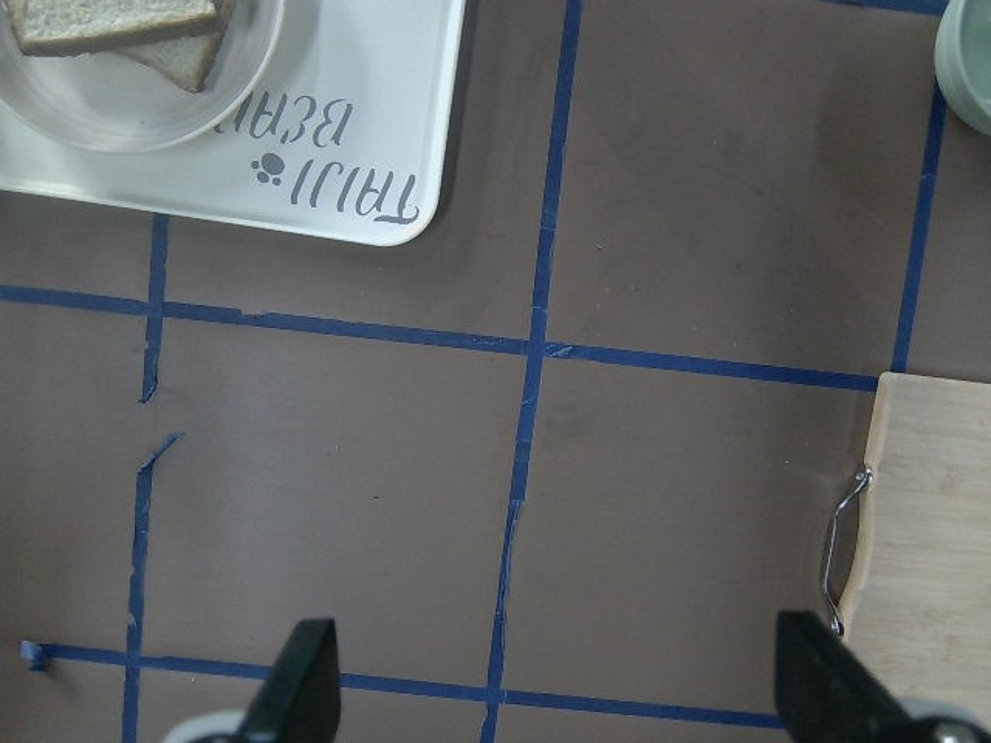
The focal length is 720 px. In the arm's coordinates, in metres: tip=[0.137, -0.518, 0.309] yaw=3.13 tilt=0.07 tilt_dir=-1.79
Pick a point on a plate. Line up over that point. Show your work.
Plate: at (101, 101)
Going straight down, the gripper lands at: (512, 439)
Gap right in the picture ≈ -0.251 m
Gap up in the picture ≈ 0.219 m
Picture right, in the arm's axes = (cos(yaw), sin(yaw)) = (cos(3.13), sin(3.13)) = (-1.000, 0.012)
Picture up, in the arm's axes = (-sin(yaw), cos(yaw)) = (-0.012, -1.000)
Move = gap right × picture right + gap up × picture up = -0.251 × (-1.000, 0.012) + 0.219 × (-0.012, -1.000) = (0.248, -0.222) m
New position = tip + move = (0.137, -0.518) + (0.248, -0.222) = (0.385, -0.740) m
Distance to move = √(0.248² + (-0.222)²) = 0.333 m
Already lined up (within 0.02 m)? 0.333 ≥ 0.02, so no
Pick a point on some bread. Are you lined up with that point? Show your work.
Bread: at (50, 27)
Going straight down, the gripper lands at: (512, 439)
Gap right in the picture ≈ -0.247 m
Gap up in the picture ≈ 0.241 m
Picture right, in the arm's axes = (cos(yaw), sin(yaw)) = (cos(3.13), sin(3.13)) = (-1.000, 0.012)
Picture up, in the arm's axes = (-sin(yaw), cos(yaw)) = (-0.012, -1.000)
Move = gap right × picture right + gap up × picture up = -0.247 × (-1.000, 0.012) + 0.241 × (-0.012, -1.000) = (0.244, -0.244) m
New position = tip + move = (0.137, -0.518) + (0.244, -0.244) = (0.381, -0.762) m
Distance to move = √(0.244² + (-0.244)²) = 0.345 m
Lined up (within 0.02 m)? 0.345 ≥ 0.02, so no
